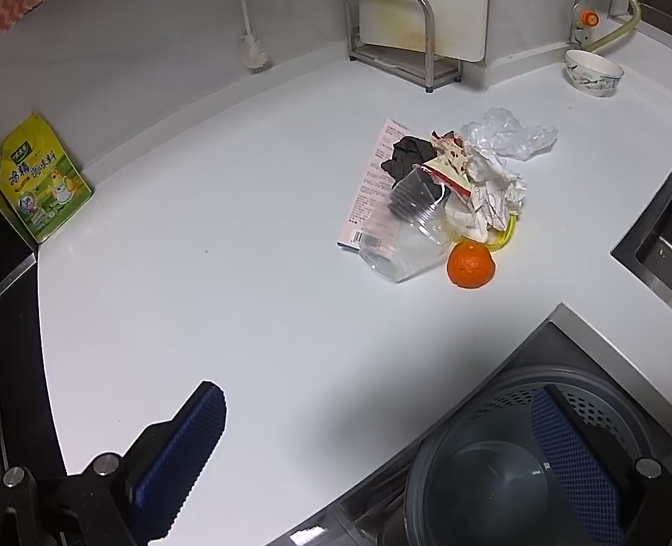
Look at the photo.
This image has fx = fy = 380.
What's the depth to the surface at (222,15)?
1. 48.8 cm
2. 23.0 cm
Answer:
1
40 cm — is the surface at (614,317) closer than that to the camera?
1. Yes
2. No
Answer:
1
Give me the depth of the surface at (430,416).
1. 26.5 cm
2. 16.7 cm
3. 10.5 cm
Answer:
1
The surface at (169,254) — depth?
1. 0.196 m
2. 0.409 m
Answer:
2
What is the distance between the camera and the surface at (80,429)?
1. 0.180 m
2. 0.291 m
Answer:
2
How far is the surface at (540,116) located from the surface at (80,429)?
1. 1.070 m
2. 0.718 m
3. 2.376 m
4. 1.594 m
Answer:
2
